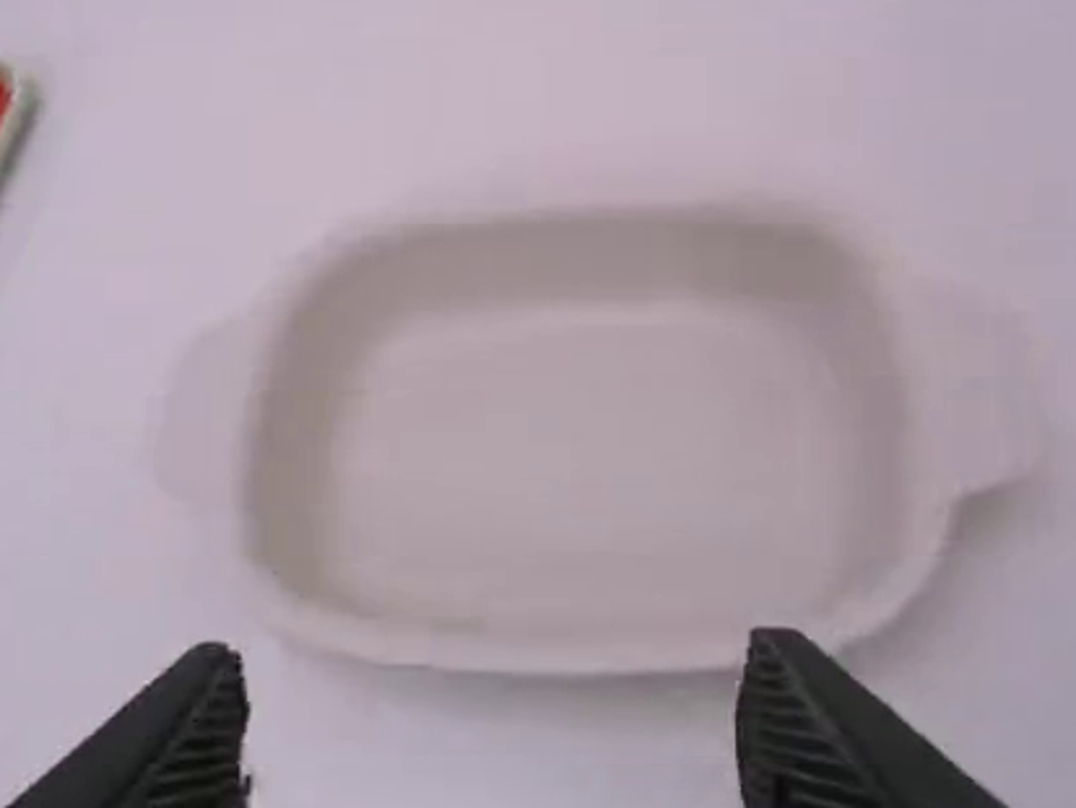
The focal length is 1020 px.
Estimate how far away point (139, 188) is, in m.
0.42
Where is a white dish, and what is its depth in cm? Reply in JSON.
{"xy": [557, 442], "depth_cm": 31.6}
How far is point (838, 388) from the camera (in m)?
0.30
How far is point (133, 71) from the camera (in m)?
0.46
